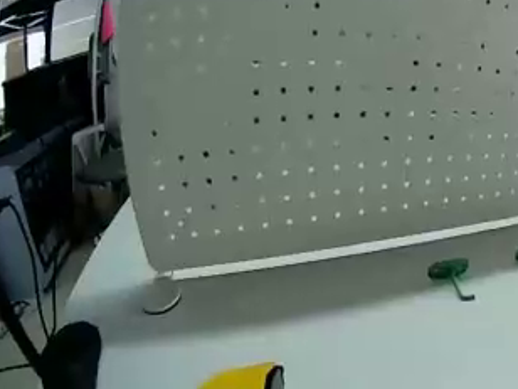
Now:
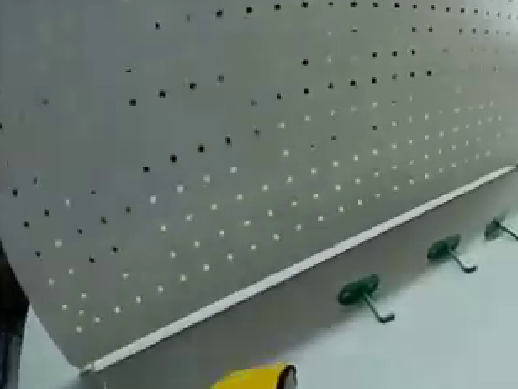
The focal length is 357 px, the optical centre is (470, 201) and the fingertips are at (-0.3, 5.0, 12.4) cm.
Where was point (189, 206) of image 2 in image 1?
[288, 163]
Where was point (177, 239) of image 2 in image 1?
[270, 189]
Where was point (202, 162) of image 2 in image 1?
[308, 129]
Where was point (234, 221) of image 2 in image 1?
[326, 187]
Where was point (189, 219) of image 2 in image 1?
[285, 175]
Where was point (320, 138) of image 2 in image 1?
[421, 134]
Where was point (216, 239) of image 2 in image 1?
[305, 199]
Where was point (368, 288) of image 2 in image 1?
[456, 269]
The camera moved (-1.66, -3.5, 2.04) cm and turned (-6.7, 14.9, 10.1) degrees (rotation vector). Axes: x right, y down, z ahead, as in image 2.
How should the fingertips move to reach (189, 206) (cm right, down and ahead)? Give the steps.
In image 1: (288, 163)
Lens distortion: too large to triangulate
Estimated depth ≈ 22.5 cm
Right of the camera ≈ -23.1 cm
Down from the camera ≈ 0.4 cm
From the fingertips = (right, down, depth) - fingertips = (-23.1, 0.4, 22.5) - (-0.3, 5.0, 12.4) = (-22.8, -4.6, 10.1) cm
Is that point where the fingertips would close? no
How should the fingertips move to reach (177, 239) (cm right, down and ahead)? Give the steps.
In image 1: (270, 189)
Lens distortion: too large to triangulate
Estimated depth ≈ 22.2 cm
Right of the camera ≈ -24.6 cm
Down from the camera ≈ 3.2 cm
From the fingertips = (right, down, depth) - fingertips = (-24.6, 3.2, 22.2) - (-0.3, 5.0, 12.4) = (-24.3, -1.8, 9.8) cm
Is that point where the fingertips would close? no
